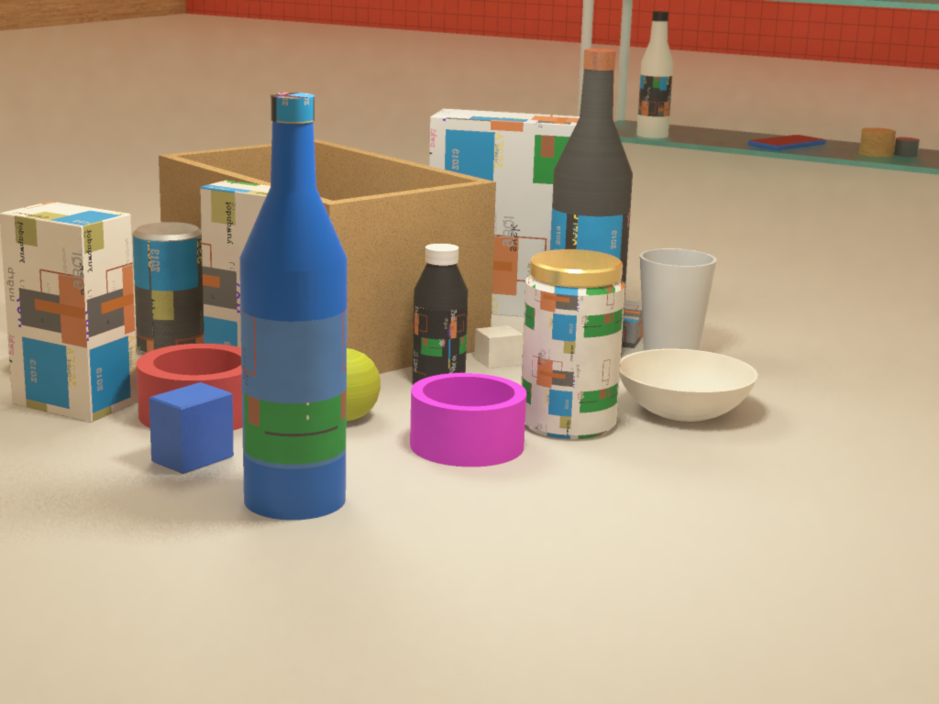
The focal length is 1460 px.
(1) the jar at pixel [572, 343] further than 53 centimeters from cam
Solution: Yes.
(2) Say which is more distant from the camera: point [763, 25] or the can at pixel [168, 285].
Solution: Point [763, 25].
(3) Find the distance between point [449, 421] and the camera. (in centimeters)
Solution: 116 centimeters.
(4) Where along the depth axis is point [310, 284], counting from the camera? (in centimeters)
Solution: 101 centimeters.
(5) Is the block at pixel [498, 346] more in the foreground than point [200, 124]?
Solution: Yes.
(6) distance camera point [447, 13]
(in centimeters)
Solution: 483 centimeters.
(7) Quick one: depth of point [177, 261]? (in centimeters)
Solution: 138 centimeters.
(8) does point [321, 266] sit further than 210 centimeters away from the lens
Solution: No.
